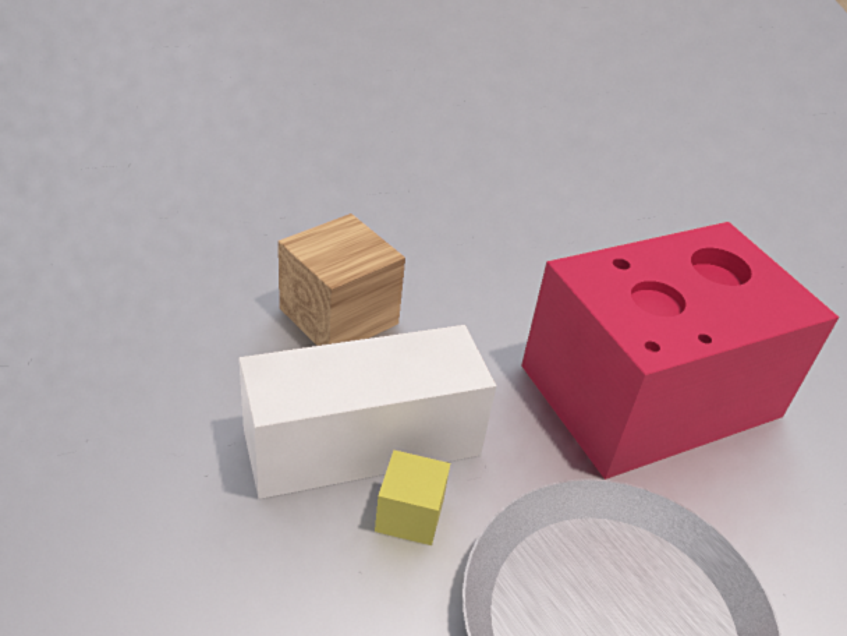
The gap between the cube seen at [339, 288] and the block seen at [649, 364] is 3.0 in.
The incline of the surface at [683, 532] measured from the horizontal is 43 deg.
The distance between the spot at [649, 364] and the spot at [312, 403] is 6.0 in.
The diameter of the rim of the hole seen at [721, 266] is 1.3 in.
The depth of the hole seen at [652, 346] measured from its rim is 0.2 in.
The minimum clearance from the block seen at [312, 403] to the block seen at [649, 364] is 1.9 in.
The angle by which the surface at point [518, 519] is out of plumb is 46 deg.
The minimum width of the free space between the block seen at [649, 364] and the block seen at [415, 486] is 3.2 in.
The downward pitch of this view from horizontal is 41 deg.
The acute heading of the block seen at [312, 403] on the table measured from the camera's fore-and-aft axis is 67 deg.
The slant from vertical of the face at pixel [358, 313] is 0 deg.
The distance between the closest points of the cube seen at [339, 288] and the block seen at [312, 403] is 1.6 in.
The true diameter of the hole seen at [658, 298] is 1.1 in.
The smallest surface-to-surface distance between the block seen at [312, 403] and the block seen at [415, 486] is 0.3 in.
